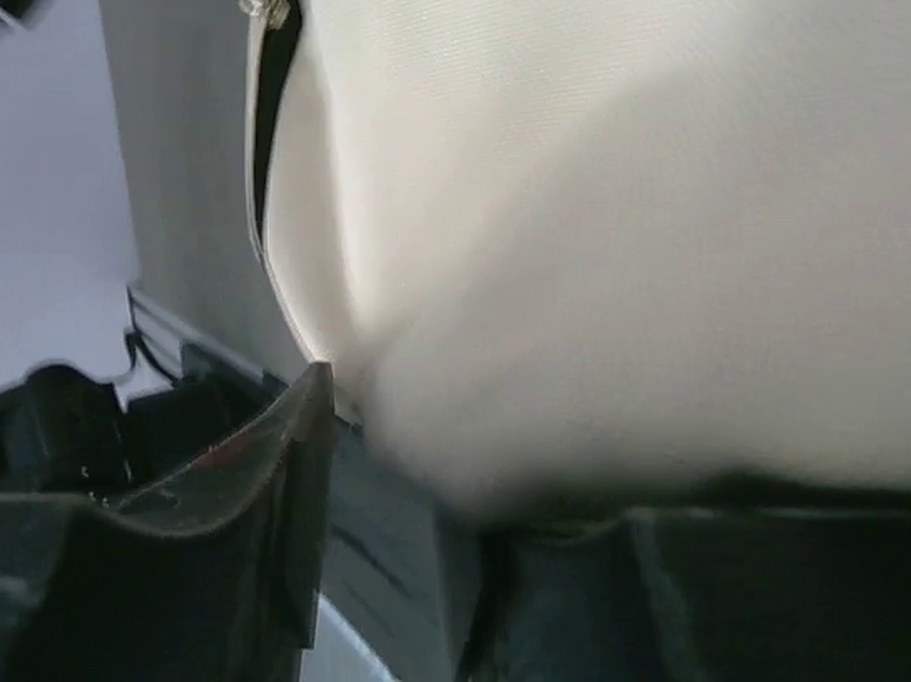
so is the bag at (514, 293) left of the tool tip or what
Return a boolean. False
